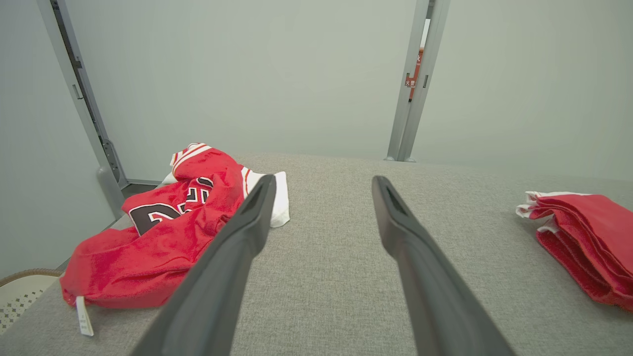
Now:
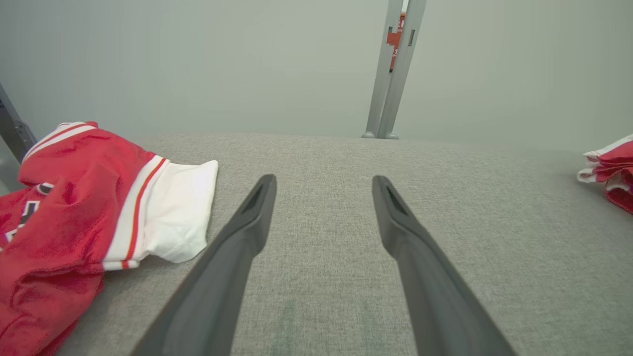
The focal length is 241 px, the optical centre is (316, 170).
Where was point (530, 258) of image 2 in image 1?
[497, 239]
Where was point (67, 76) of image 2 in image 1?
[151, 106]
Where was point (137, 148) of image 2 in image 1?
[234, 161]
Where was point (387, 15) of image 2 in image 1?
[406, 60]
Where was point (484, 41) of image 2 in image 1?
[488, 83]
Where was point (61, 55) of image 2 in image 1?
[149, 91]
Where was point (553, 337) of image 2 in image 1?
[504, 280]
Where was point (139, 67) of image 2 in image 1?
[208, 102]
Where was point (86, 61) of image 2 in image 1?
[168, 96]
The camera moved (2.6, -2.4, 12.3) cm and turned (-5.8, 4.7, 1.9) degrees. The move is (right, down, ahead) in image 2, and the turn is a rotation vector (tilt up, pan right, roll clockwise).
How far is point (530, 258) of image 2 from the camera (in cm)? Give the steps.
Same point in image 1: (497, 239)
Lens distortion: too large to triangulate
Depth by eye ≈ 18.7 cm
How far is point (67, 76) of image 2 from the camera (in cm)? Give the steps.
Same point in image 1: (151, 106)
Lens distortion: too large to triangulate
Depth by eye ≈ 56.9 cm
